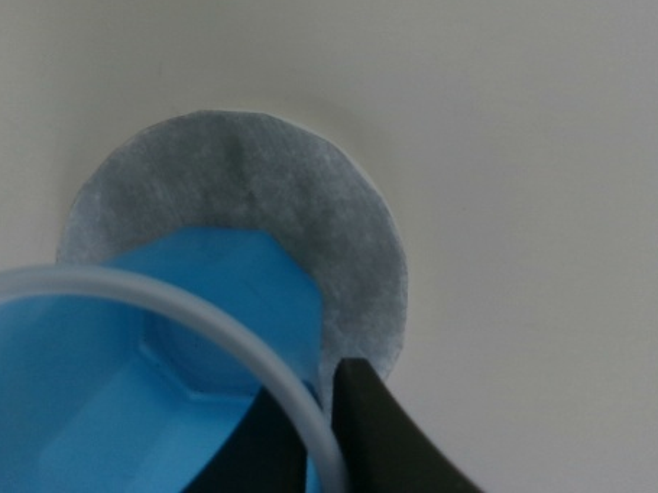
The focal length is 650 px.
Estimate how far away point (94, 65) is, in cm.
15.8
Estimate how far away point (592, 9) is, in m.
0.14
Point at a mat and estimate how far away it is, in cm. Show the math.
Pixel: (243, 177)
Endpoints: (105, 159), (407, 306)
Size in pixels = sqrt((407 - 105)^2 + (306 - 159)^2) = 336 px
True size: about 8.1 cm
Depth = focal length * true size / size in pixels = 650 * 8.1 / 336 = 15.7 cm
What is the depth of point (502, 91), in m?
0.14
